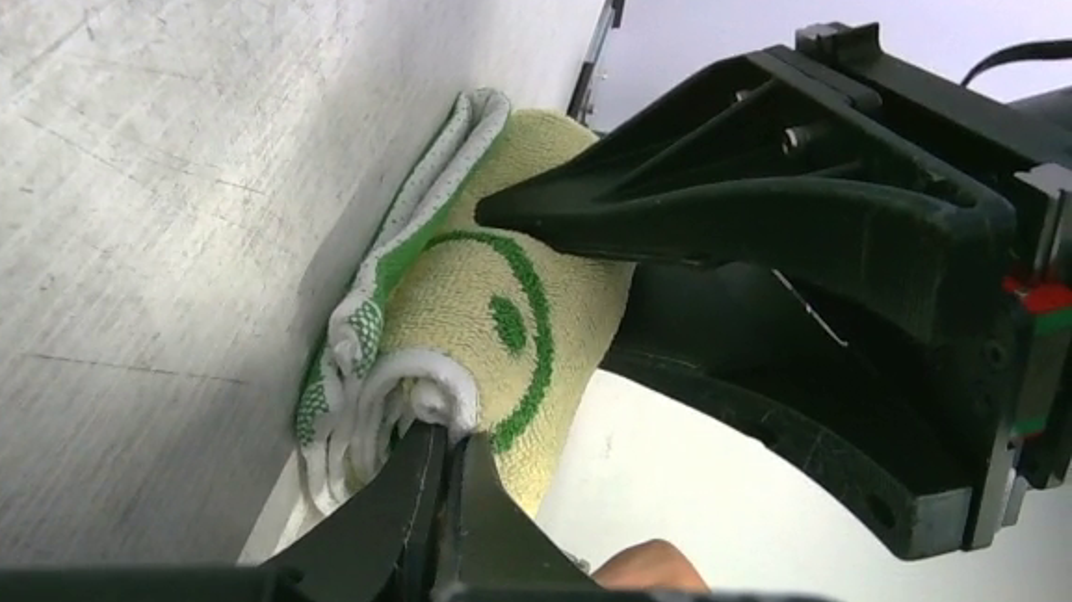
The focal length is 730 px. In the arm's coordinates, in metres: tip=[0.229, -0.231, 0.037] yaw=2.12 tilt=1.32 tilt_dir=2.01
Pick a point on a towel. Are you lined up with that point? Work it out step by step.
Towel: pixel (467, 329)
Where the gripper would land if it went straight down: (449, 439)
Error right in the image ≈ 0.017 m
Error up in the image ≈ 0.015 m
Image right, in the arm's axes = (cos(yaw), sin(yaw)) = (cos(2.12), sin(2.12)) = (-0.522, 0.853)
Image up, in the arm's axes = (-sin(yaw), cos(yaw)) = (-0.853, -0.522)
Move = error right × image right + error up × image up = 0.017 × (-0.522, 0.853) + 0.015 × (-0.853, -0.522) = (-0.022, 0.007) m
Target = tip + move = (0.229, -0.231) + (-0.022, 0.007) = (0.207, -0.224) m
Length of the move = √((-0.022)² + 0.007²) = 0.023 m
Lined up (within 0.02 m)? 0.023 ≥ 0.02, so no
